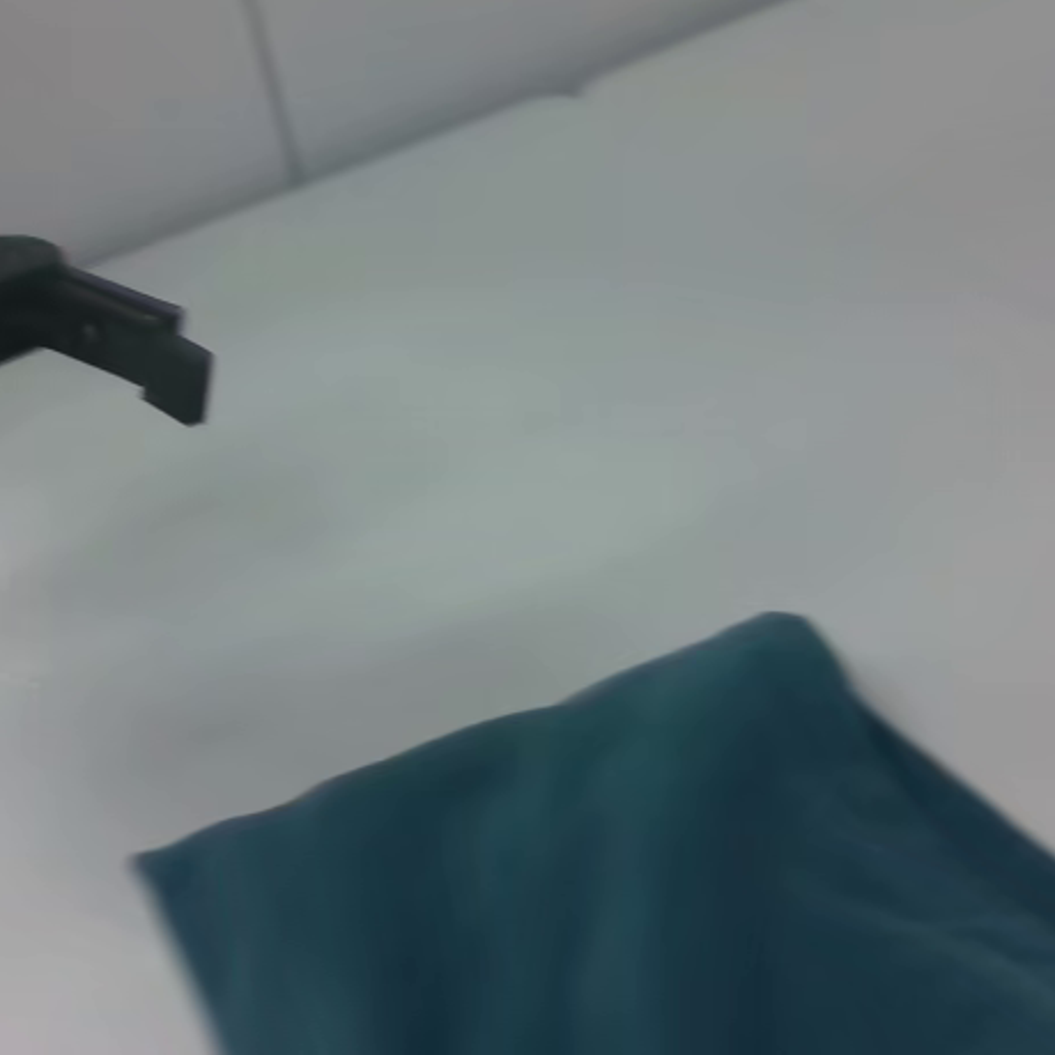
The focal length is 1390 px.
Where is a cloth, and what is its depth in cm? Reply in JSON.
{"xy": [699, 858], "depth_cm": 39.0}
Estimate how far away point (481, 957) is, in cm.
37.9
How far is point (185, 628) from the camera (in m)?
0.53
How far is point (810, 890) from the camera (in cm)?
37.2
